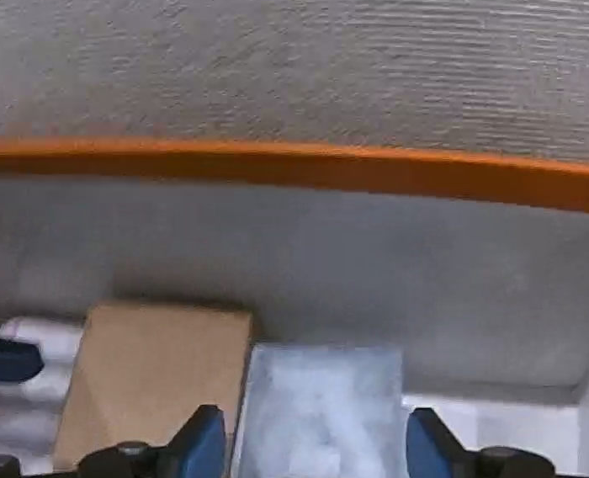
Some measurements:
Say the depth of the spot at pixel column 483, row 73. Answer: Approximately 16.8 cm
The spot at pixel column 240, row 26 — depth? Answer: Approximately 17.7 cm
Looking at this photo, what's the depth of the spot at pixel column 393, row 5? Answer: Approximately 16.3 cm
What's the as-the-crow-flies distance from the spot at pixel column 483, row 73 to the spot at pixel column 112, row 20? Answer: Approximately 11.2 cm
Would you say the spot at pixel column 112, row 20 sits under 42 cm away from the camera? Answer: Yes
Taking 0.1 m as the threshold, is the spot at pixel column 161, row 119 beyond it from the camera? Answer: Yes
